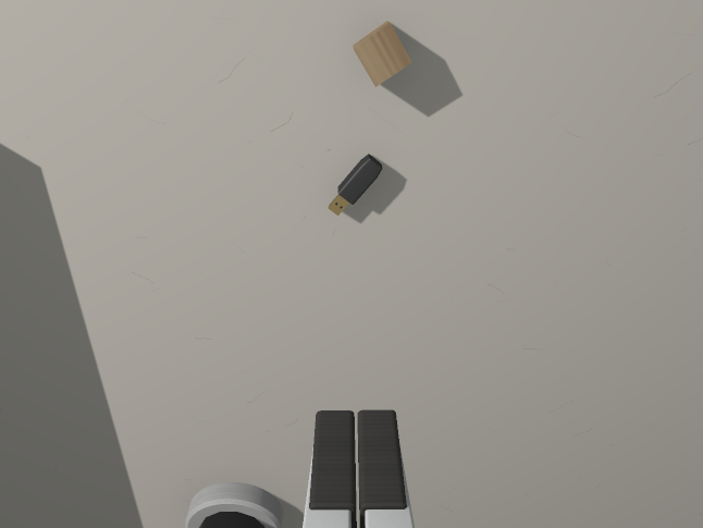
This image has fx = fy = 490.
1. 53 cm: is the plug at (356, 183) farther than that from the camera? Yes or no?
No.
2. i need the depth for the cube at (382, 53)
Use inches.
9.8 in.
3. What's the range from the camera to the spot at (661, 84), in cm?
27.9 cm.
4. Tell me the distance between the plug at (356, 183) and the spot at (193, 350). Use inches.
7.2 in.
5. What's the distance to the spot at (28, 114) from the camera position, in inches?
11.1 in.
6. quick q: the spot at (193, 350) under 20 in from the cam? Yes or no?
Yes.
